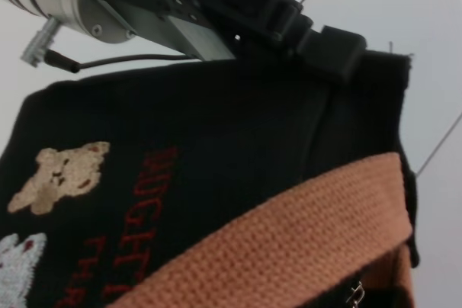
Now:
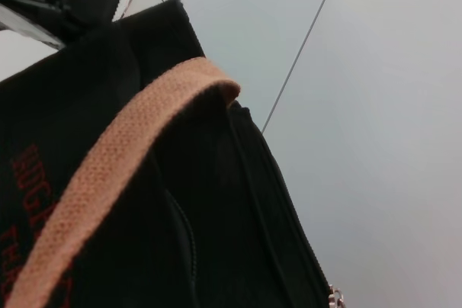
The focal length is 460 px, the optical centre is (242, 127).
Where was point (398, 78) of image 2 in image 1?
out of view
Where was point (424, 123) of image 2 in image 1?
out of view
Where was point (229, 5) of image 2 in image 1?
hidden
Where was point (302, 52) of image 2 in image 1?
[436, 148]
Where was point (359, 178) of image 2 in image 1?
out of view
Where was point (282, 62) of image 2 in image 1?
[411, 153]
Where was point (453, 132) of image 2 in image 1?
out of view
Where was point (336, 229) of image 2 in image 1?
out of view
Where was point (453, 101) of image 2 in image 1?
out of view
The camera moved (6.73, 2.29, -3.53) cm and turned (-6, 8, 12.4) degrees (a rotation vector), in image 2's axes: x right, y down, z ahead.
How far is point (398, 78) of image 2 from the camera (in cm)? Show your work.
Same point in image 1: out of view, so can't triangulate
Depth ~ 55.0 cm
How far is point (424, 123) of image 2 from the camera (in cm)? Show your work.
Same point in image 1: out of view, so can't triangulate
Depth ~ 51.6 cm
